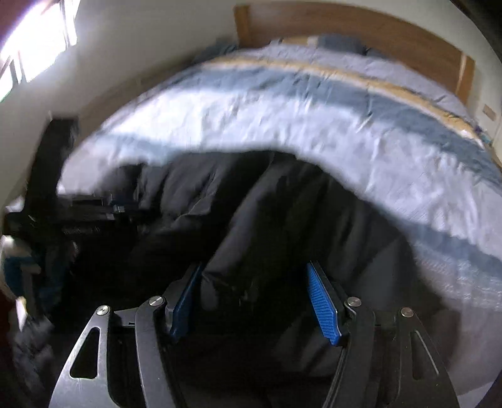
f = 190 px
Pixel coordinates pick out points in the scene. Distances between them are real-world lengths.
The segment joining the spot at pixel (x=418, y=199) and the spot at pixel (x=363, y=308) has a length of 297 mm.
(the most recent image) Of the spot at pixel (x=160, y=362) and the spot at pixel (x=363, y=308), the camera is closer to the spot at pixel (x=160, y=362).
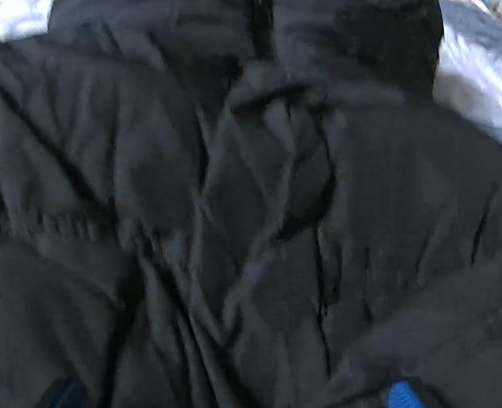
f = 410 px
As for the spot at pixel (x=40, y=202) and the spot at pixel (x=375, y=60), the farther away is the spot at pixel (x=375, y=60).
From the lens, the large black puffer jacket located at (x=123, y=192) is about 174 mm away.
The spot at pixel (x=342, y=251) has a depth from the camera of 194 mm.
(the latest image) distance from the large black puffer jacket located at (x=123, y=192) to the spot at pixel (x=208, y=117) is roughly 52 mm
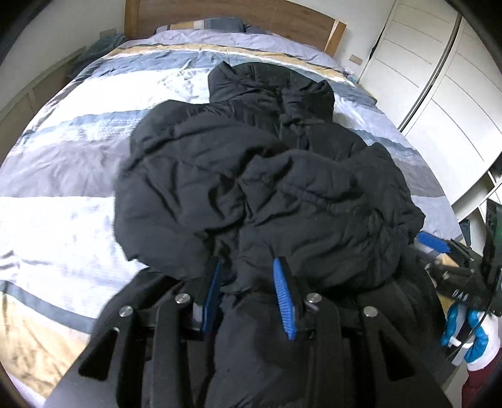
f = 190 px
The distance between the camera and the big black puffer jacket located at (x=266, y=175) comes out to 188 mm.
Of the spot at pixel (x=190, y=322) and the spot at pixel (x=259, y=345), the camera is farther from the spot at pixel (x=259, y=345).
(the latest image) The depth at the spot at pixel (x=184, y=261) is 154 mm.
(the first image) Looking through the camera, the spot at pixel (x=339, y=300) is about 74 mm away.
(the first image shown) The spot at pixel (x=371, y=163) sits 295 mm from the camera.
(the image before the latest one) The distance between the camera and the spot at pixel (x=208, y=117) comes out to 189 mm.
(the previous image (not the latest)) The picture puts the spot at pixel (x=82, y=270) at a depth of 146 mm.
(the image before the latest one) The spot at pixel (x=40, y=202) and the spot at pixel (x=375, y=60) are 240 mm apart.
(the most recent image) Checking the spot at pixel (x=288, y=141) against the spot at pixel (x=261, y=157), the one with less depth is the spot at pixel (x=261, y=157).
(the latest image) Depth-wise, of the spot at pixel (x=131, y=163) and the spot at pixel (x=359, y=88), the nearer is the spot at pixel (x=131, y=163).
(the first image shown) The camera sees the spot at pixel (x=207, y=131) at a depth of 398 mm.
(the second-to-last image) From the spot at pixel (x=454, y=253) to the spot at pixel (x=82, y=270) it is 189 mm.
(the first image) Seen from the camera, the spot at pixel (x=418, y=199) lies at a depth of 238 mm.
